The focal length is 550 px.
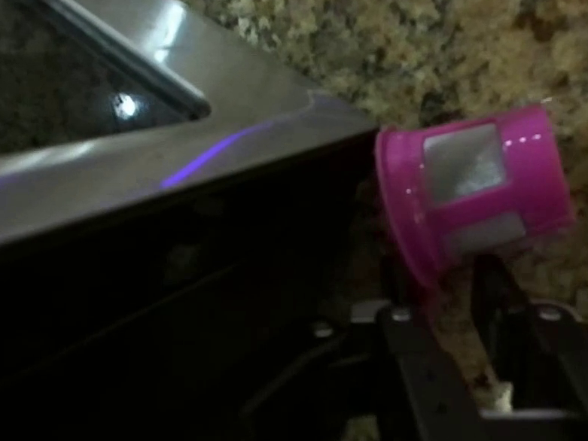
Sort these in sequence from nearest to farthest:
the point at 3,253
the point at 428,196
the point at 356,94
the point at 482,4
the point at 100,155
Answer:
the point at 3,253 → the point at 100,155 → the point at 428,196 → the point at 482,4 → the point at 356,94

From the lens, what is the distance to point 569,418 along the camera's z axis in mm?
88

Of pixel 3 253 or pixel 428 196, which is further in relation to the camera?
pixel 428 196

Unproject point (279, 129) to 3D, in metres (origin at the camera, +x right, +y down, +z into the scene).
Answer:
(-0.003, -0.022, 0.133)

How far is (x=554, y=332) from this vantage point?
0.374ft

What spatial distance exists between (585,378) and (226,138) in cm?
8.3

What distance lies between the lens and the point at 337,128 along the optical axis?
0.15 meters

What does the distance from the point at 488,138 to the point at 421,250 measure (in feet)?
0.11

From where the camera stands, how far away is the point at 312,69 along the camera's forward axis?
0.673 ft

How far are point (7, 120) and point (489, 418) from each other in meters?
0.32

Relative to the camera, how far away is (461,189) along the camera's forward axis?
13.7cm

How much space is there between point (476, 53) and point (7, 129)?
271 mm

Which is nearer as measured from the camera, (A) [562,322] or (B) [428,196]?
(A) [562,322]

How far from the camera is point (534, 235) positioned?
0.14 meters

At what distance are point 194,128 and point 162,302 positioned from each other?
0.04 metres

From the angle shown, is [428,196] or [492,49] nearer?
[428,196]

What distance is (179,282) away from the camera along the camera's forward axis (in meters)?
0.12

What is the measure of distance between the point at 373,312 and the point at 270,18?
127 millimetres

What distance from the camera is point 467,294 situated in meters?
0.19

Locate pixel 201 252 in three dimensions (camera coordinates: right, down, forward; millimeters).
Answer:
(-19, 7, 117)

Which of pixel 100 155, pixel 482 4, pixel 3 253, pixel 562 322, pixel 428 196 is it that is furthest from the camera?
pixel 482 4

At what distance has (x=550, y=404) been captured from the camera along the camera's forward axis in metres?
0.10

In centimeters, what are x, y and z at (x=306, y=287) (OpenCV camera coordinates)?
(0.5, 2.3, 19.0)
